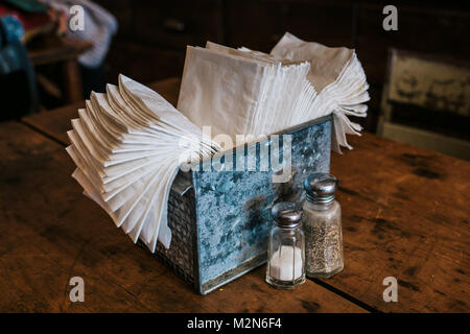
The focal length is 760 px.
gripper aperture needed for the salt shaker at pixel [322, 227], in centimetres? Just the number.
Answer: 3.7
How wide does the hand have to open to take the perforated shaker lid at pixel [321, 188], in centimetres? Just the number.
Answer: 3.1
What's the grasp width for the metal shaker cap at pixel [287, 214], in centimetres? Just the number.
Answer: 3.0
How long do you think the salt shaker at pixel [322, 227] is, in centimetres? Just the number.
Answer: 10.4
